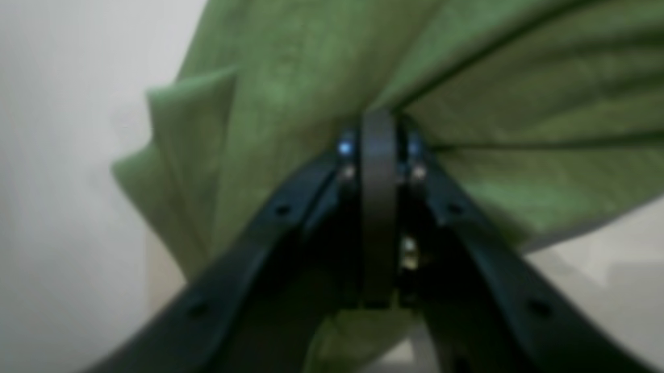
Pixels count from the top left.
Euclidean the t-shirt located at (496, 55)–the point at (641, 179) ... 4.7 cm
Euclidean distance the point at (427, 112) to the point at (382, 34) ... 2.3 cm
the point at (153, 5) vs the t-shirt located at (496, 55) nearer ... The t-shirt located at (496, 55)
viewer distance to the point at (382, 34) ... 11.1 cm
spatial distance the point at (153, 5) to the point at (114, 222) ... 7.1 cm
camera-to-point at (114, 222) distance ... 14.2 cm
